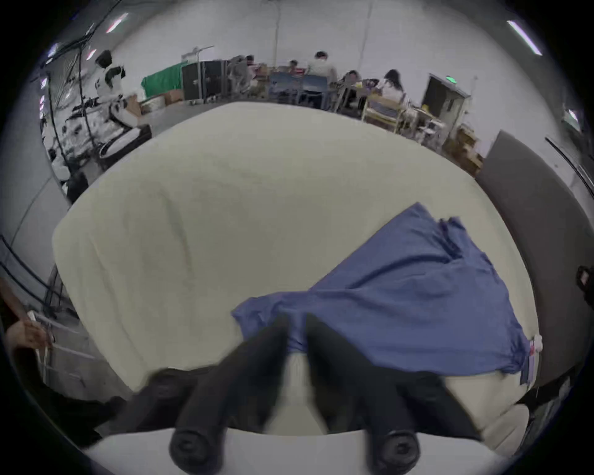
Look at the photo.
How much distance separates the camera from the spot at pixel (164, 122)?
roughly 242.6 cm
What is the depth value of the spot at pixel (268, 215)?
roughly 30.7 cm
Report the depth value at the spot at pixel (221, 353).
roughly 16.7 cm
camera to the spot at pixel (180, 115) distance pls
roughly 266.4 cm
